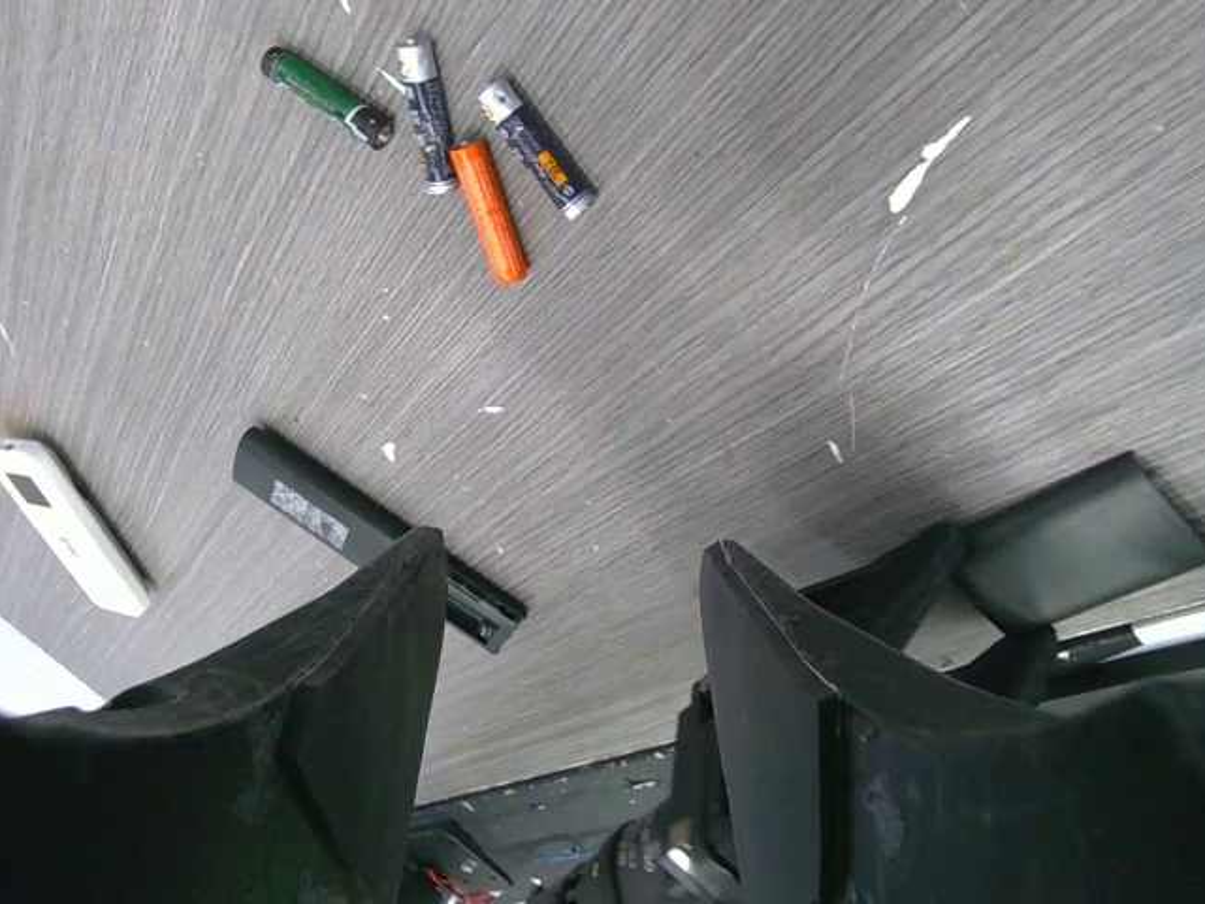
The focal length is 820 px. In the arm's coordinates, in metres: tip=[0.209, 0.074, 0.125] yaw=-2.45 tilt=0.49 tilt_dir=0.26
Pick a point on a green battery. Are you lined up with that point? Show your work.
Green battery: pixel (292, 74)
Going straight down, the gripper lands at: (757, 285)
Offset right in the picture ≈ -0.144 m
Offset up in the picture ≈ 0.044 m
Picture right, in the arm's axes = (cos(yaw), sin(yaw)) = (cos(-2.45), sin(-2.45)) = (-0.770, -0.638)
Picture up, in the arm's axes = (-sin(yaw), cos(yaw)) = (0.638, -0.770)
Move = offset right * picture right + offset up * picture up = -0.144 * (-0.770, -0.638) + 0.044 * (0.638, -0.770) = (0.139, 0.058) m
Goal = tip + move = (0.209, 0.074) + (0.139, 0.058) = (0.348, 0.132) m
Length of the move = sqrt(0.139^2 + 0.058^2) = 0.151 m
Lined up (within 0.02 m)? 0.151 >= 0.02, so no
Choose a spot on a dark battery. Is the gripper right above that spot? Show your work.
Dark battery: pixel (520, 123)
Going straight down, the gripper lands at: (757, 285)
Offset right in the picture ≈ -0.068 m
Offset up in the picture ≈ 0.038 m
Picture right, in the arm's axes = (cos(yaw), sin(yaw)) = (cos(-2.45), sin(-2.45)) = (-0.770, -0.638)
Picture up, in the arm's axes = (-sin(yaw), cos(yaw)) = (0.638, -0.770)
Move = offset right * picture right + offset up * picture up = -0.068 * (-0.770, -0.638) + 0.038 * (0.638, -0.770) = (0.077, 0.014) m
Goal = tip + move = (0.209, 0.074) + (0.077, 0.014) = (0.286, 0.088) m
Length of the move = sqrt(0.077^2 + 0.014^2) = 0.078 m
Lined up (within 0.02 m)? 0.078 >= 0.02, so no
